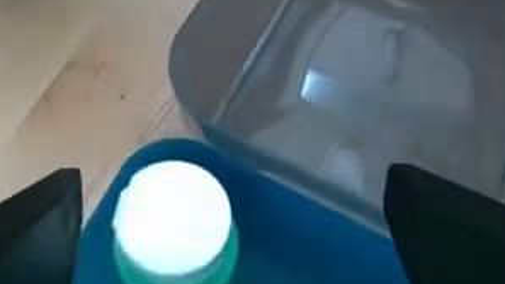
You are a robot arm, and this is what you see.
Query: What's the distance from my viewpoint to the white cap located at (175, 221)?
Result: 0.124 meters
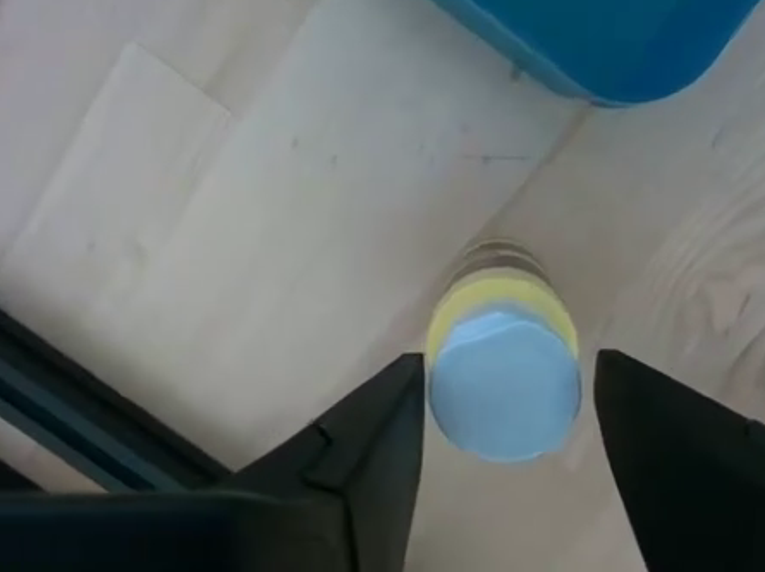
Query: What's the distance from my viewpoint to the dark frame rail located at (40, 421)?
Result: 0.193 meters
